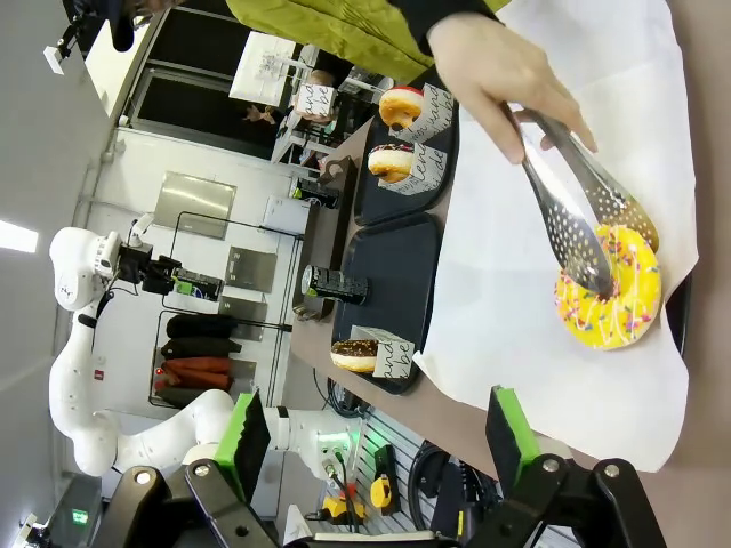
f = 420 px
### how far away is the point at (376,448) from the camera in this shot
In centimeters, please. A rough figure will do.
88 centimeters

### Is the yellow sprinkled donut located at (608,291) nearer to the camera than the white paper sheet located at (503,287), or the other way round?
the yellow sprinkled donut

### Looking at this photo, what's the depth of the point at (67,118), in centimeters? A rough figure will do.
233 centimeters

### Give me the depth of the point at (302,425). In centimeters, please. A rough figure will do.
102 centimeters

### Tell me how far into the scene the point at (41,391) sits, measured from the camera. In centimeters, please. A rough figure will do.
279 centimeters

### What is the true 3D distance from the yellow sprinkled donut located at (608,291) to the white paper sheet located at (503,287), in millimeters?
146 millimeters

